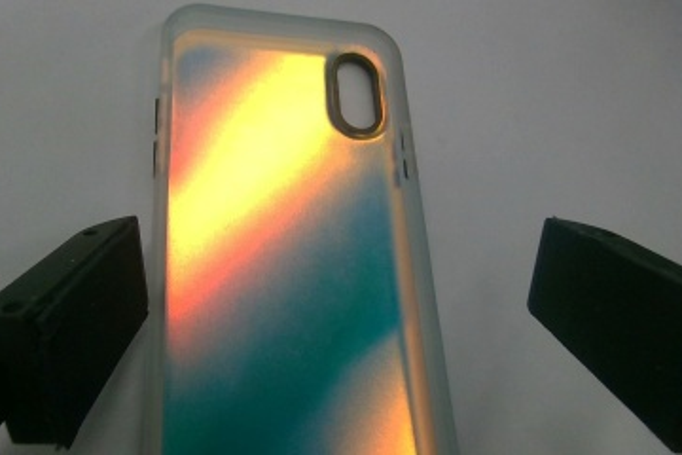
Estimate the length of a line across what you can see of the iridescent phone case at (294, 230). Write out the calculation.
True size ≈ 7.9 cm
Opposite edges: (156, 230), (425, 230)
Size in the image = 425 − 156 = 269 px
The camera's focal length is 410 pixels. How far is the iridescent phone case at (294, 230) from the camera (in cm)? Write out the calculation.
Depth = focal length × true size ÷ size in the image = 410 × 7.9 ÷ 269 = 12.0 cm
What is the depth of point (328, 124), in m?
0.130
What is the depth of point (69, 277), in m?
0.064
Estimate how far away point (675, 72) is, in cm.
18.0
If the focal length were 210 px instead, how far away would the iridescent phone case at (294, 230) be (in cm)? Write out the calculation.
Depth = focal length × true size ÷ size in the image = 210 × 7.9 ÷ 269 = 6.2 cm
